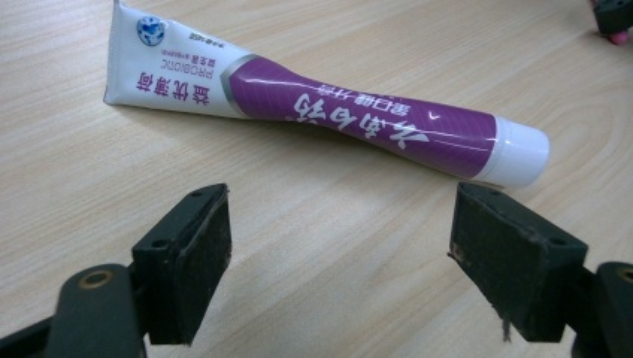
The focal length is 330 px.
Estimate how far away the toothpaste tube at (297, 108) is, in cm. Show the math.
Real size ≈ 19.4 cm
Endpoints: (109, 51), (533, 180)
Size in the image = √((533 − 109)² + (180 − 51)²) = 443 px
Distance = focal length × real size ÷ size in the image = 330 × 19.4 ÷ 443 = 14.5 cm
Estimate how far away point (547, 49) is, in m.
0.212
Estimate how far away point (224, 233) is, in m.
0.093
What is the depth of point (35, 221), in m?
0.123
